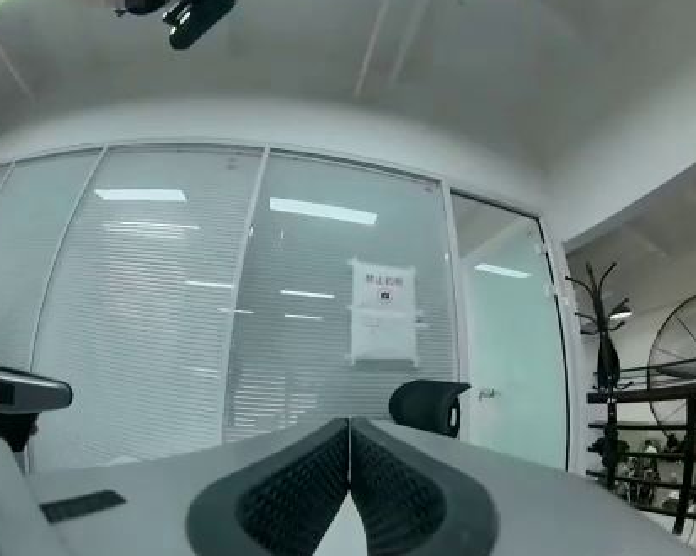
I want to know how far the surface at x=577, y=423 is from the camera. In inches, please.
45.3

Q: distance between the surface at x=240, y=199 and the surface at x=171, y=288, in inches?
21.5

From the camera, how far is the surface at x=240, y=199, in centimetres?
122.3

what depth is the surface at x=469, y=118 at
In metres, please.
1.847

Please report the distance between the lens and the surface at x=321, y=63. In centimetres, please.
174.4

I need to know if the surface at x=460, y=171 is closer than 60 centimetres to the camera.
No

